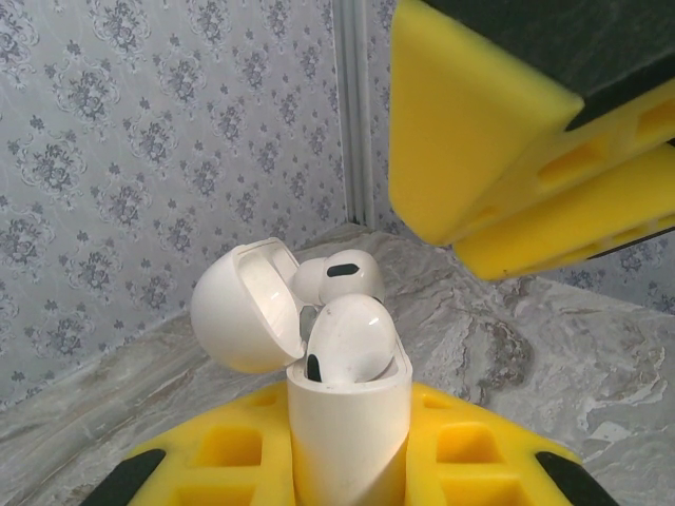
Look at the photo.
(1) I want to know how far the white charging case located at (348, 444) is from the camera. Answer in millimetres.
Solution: Its depth is about 60 mm.
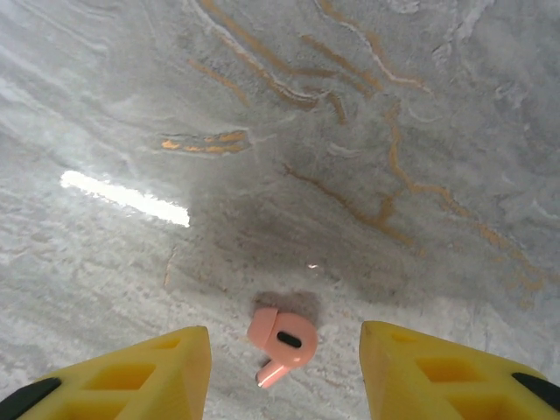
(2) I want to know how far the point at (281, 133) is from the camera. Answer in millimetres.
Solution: Its depth is about 89 mm.
